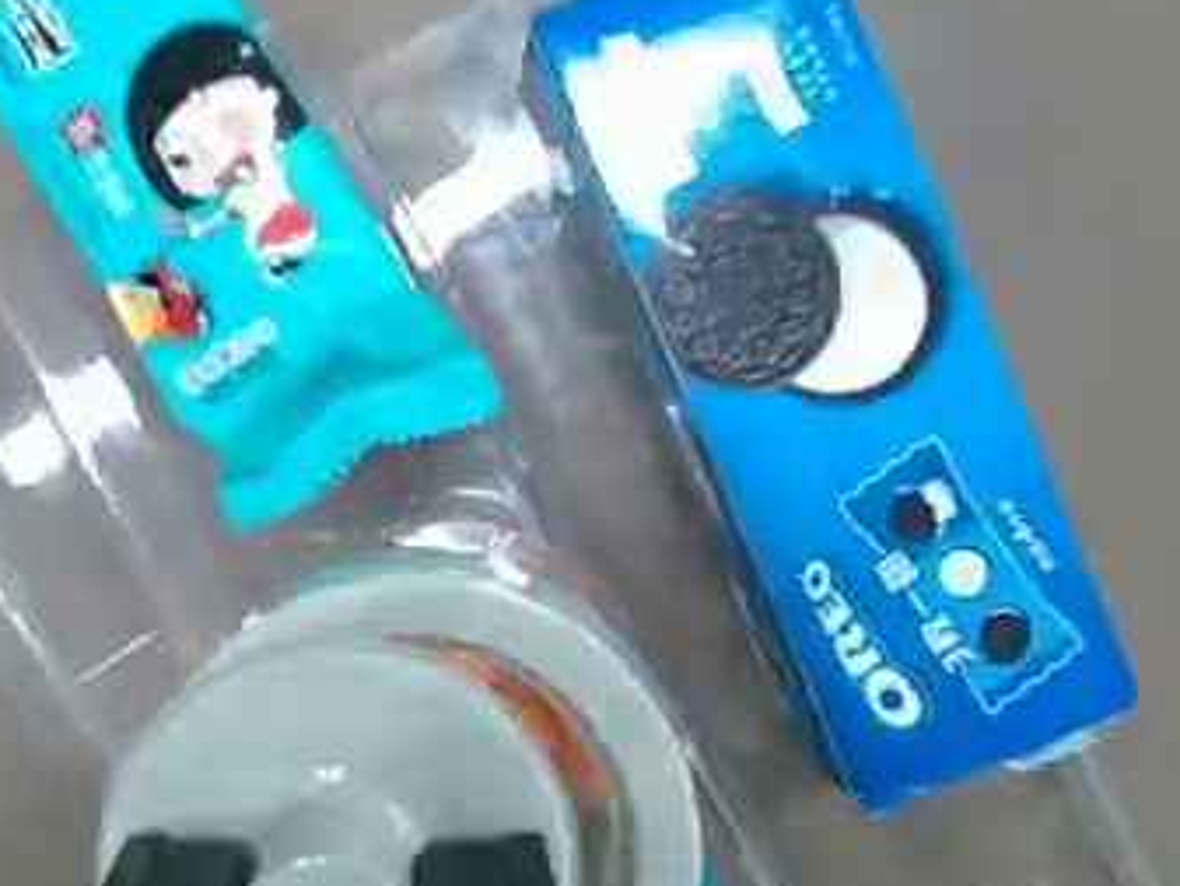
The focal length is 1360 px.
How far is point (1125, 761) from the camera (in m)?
0.353
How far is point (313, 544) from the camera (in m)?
0.359
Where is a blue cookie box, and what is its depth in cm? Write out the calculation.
Location: (950, 639)
Endpoints: (689, 424), (979, 302)
Span in the image = √((979 - 689)² + (424 - 302)²) = 315 px
Physical span ≈ 6.2 cm
Depth = focal length · physical span / span in the image = 1360 · 6.2 / 315 = 26.8 cm
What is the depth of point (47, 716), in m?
0.364
